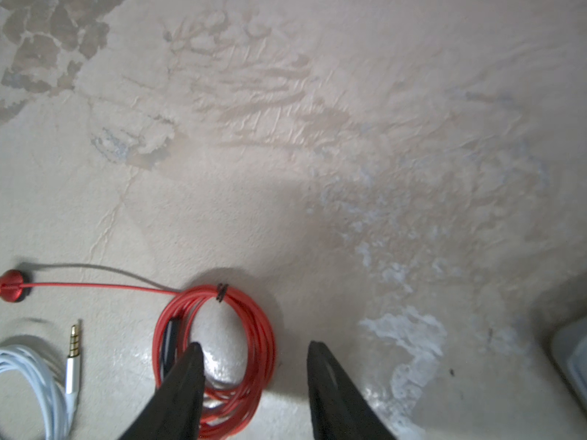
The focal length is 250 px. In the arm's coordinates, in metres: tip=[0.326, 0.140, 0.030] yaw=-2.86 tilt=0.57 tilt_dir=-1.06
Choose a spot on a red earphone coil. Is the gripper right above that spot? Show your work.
Red earphone coil: pixel (236, 300)
Going straight down, the gripper lands at: (262, 345)
Error right in the image ≈ -0.011 m
Error up in the image ≈ 0.018 m
Image right, in the arm's axes = (cos(yaw), sin(yaw)) = (cos(-2.86), sin(-2.86)) = (-0.961, -0.278)
Image up, in the arm's axes = (-sin(yaw), cos(yaw)) = (0.278, -0.961)
Move = error right × image right + error up × image up = -0.011 × (-0.961, -0.278) + 0.018 × (0.278, -0.961) = (0.016, -0.014) m
Goal = tip + move = (0.326, 0.140) + (0.016, -0.014) = (0.342, 0.126) m
Distance to move = √(0.016² + (-0.014)²) = 0.021 m
Lined up (within 0.02 m)? 0.021 ≥ 0.02, so no
